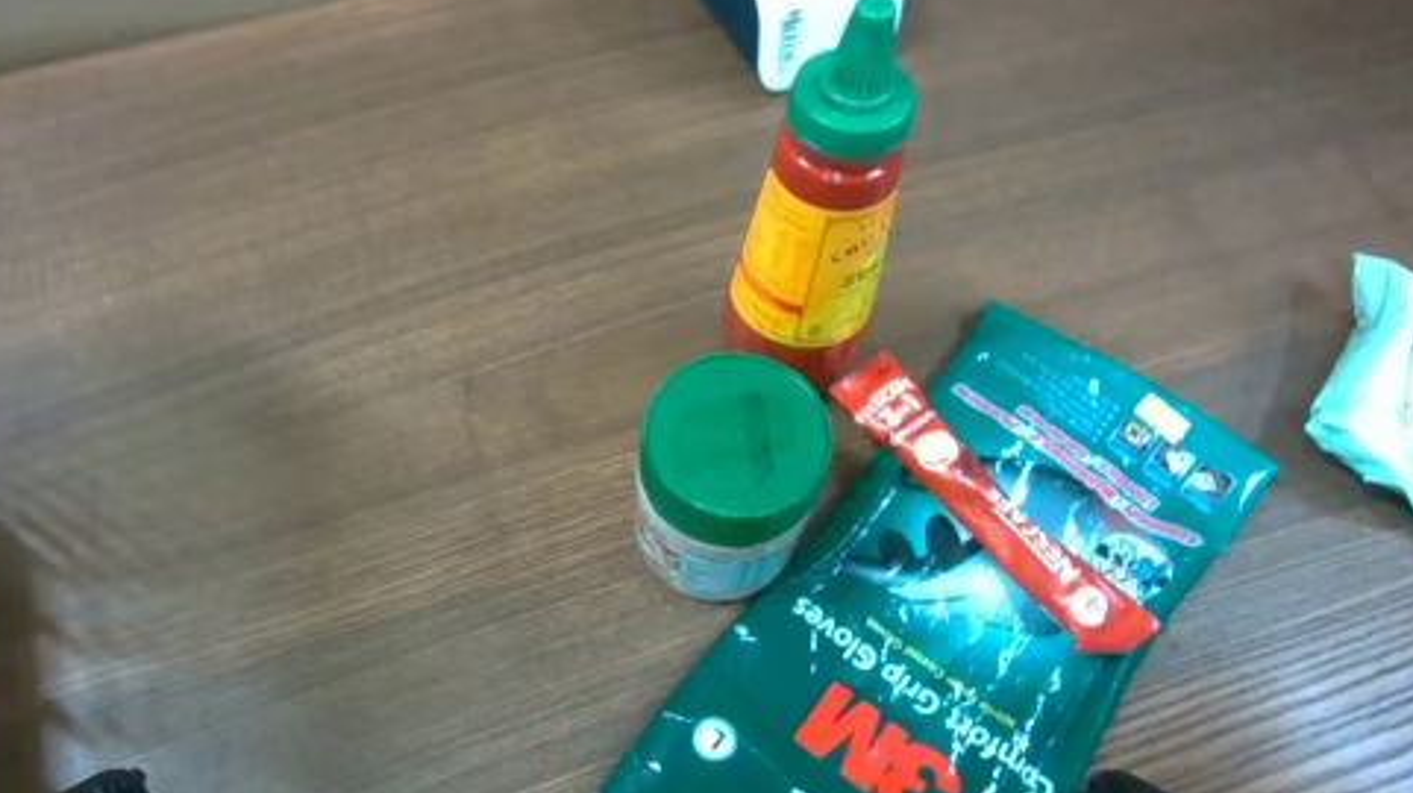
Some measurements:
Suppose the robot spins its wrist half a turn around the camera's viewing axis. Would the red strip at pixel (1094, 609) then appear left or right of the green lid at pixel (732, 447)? left
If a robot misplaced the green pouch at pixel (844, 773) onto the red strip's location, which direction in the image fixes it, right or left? left
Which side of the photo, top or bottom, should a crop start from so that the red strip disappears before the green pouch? top
